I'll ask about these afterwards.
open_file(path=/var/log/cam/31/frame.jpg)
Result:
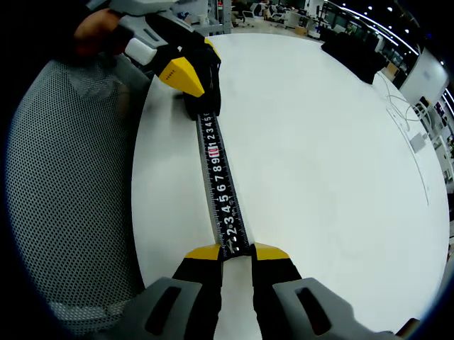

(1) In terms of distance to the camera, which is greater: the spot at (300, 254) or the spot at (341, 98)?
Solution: The spot at (341, 98), it's more distant.
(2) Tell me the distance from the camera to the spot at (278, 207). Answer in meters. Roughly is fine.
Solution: 0.14 m, roughly.
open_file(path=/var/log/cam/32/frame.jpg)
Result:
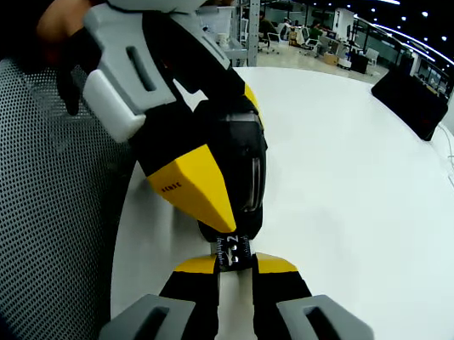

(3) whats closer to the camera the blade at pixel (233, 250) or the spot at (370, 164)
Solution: The blade at pixel (233, 250), by the look of it.
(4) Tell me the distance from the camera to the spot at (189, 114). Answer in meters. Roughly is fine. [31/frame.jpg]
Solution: I'd estimate 0.18 m.
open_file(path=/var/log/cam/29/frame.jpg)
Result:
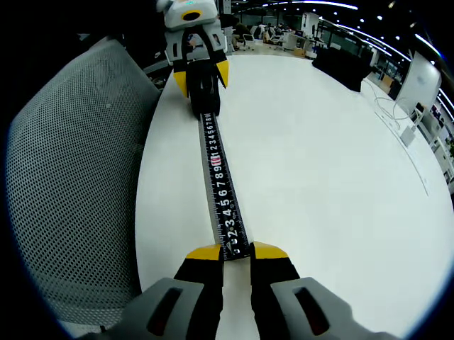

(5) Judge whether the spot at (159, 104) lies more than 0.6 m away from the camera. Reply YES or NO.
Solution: NO
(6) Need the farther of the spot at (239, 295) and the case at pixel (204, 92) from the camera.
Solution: Probably the case at pixel (204, 92).
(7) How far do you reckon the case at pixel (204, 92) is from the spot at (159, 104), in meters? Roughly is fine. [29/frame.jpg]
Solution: 0.14 m or so.
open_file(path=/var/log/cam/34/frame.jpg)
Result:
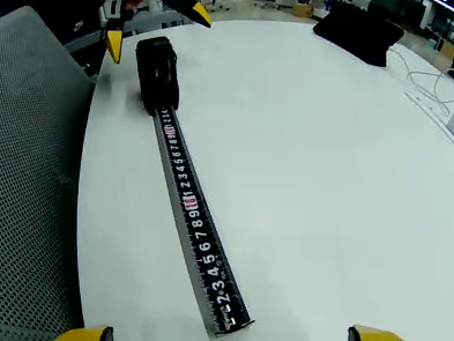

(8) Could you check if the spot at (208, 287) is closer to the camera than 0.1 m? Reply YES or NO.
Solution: NO
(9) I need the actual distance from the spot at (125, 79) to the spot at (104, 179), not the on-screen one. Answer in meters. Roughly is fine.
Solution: approx 0.23 m
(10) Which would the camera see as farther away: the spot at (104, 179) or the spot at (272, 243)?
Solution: The spot at (104, 179) is more distant.
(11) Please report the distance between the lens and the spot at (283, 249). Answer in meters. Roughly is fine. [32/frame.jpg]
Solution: About 0.13 m.
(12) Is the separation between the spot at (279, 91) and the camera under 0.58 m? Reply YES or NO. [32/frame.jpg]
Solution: YES
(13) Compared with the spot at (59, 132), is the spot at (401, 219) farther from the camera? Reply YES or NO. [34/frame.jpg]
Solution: NO
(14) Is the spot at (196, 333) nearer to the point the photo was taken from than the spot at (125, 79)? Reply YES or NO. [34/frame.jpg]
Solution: YES
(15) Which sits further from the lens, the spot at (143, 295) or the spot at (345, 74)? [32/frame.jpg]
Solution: The spot at (345, 74), it's more distant.
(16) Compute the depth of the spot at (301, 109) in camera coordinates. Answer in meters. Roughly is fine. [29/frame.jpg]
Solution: It's roughly 0.24 m from the lens.
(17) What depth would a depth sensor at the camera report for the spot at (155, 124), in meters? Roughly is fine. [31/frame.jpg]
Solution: It's roughly 0.19 m from the lens.
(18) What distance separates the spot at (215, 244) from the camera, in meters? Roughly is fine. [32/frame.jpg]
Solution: Around 0.13 m.
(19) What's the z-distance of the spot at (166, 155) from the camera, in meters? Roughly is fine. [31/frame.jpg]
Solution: It's roughly 0.16 m from the lens.
